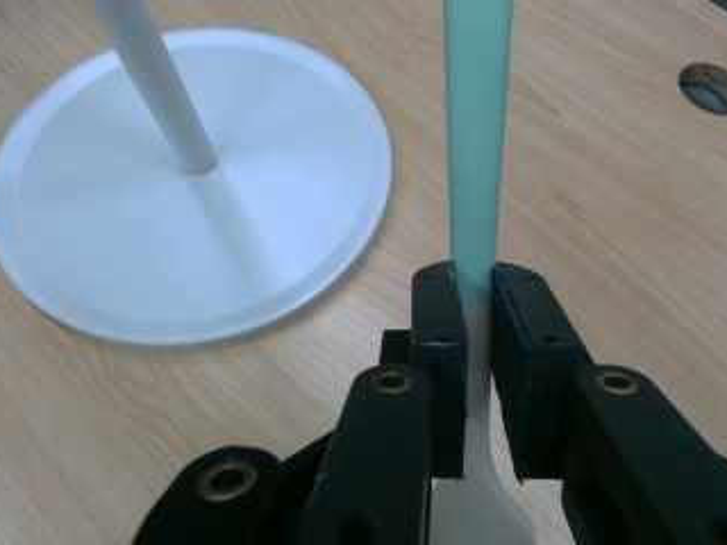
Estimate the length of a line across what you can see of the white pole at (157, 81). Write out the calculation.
True size ~ 1.8 cm
Opposite edges: (139, 91), (176, 73)
Size in pixels = sqrt((176 - 139)**2 + (91 - 73)**2) = 41 px
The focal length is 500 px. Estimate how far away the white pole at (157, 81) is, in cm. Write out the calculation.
Distance from the camera = focal length * true size / size in pixels = 500 * 1.8 / 41 = 22.0 cm
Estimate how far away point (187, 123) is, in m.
0.238
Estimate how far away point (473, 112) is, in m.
0.081
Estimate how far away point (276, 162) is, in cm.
27.5
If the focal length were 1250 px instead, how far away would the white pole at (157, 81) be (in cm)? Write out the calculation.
Distance from the camera = focal length * true size / size in pixels = 1250 * 1.8 / 41 = 54.9 cm
